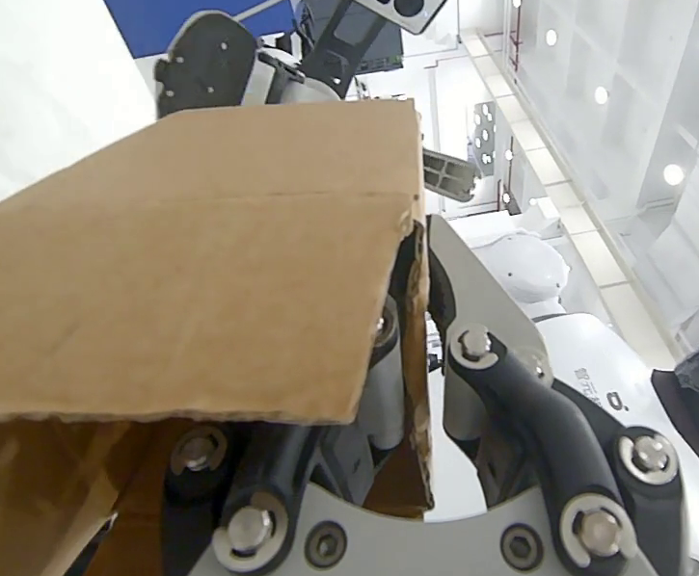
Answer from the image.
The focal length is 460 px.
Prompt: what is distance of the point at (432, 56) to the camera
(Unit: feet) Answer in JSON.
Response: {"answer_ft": 21.0}

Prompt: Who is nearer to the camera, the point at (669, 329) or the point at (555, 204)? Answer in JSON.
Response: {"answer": "point at (669, 329)"}

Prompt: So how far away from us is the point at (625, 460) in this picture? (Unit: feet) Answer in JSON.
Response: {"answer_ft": 0.2}

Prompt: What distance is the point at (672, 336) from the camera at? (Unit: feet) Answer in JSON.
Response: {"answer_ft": 14.5}

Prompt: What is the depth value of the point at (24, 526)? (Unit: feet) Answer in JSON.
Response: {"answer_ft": 0.3}

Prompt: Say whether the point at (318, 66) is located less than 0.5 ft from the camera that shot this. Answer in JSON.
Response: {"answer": false}

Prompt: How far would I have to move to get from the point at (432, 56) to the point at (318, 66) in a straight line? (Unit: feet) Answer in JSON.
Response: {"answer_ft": 23.1}

